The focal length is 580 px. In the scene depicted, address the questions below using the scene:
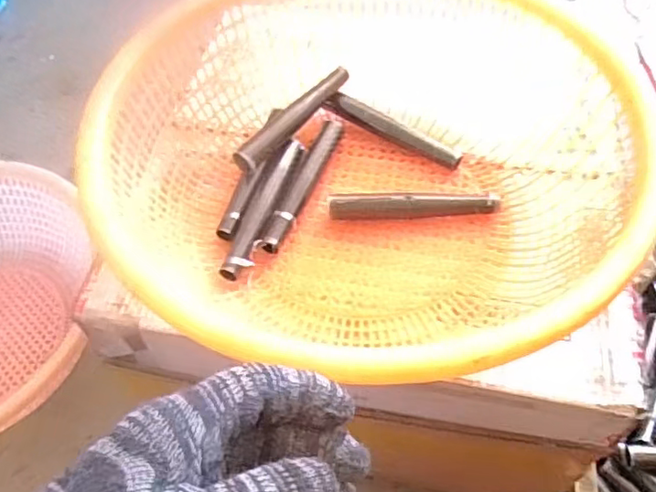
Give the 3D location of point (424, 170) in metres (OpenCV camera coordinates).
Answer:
(0.090, -0.070, 0.545)

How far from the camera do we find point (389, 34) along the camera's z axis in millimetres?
564

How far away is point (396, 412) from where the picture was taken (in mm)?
499

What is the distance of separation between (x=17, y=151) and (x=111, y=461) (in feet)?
3.189

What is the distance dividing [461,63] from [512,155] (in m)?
0.098

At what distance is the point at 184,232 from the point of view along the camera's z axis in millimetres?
490

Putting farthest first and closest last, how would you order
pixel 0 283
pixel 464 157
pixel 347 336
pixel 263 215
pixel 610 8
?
pixel 610 8 → pixel 0 283 → pixel 464 157 → pixel 263 215 → pixel 347 336

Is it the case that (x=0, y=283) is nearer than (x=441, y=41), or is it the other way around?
(x=441, y=41)

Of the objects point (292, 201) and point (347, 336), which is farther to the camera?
point (292, 201)

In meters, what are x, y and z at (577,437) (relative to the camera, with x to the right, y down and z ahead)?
(0.196, 0.150, 0.458)

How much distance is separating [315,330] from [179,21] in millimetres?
281

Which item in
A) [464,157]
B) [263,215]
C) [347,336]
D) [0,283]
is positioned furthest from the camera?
[0,283]

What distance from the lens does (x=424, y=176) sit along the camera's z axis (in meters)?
0.541

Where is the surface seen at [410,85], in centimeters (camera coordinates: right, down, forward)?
(8.1, -15.8, 57.6)

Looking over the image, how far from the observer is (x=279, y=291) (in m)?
0.479

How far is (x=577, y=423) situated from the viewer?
0.449 meters

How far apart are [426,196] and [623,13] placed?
2.938 feet

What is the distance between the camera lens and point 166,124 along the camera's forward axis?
1.659 ft

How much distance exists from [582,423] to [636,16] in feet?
3.195

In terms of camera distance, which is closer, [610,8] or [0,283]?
[0,283]

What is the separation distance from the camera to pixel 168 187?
497mm

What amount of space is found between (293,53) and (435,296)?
0.278 metres

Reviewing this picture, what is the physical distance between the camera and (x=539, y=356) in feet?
1.438
